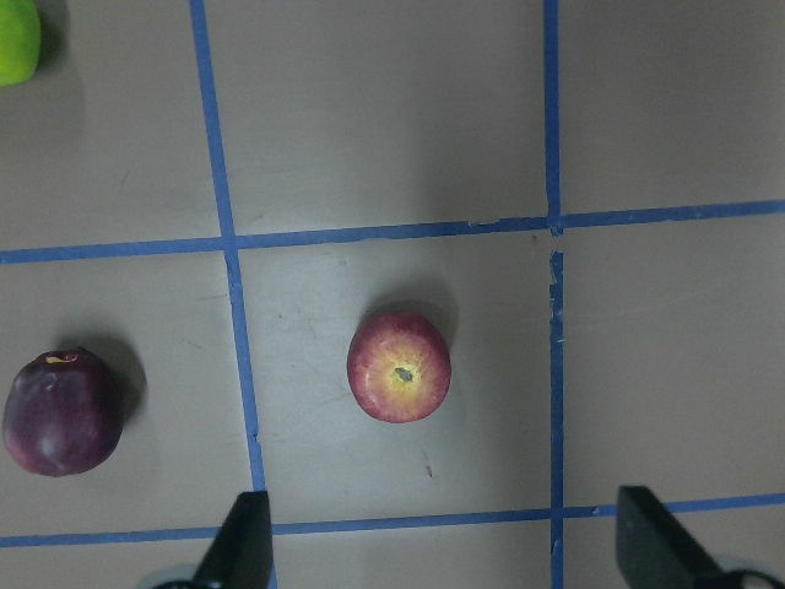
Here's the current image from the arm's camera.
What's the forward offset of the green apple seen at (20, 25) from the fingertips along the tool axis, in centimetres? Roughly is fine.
21 centimetres
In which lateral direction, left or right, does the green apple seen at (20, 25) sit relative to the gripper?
left
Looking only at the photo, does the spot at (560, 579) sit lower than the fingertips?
yes
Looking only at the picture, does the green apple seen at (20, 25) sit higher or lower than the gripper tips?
higher
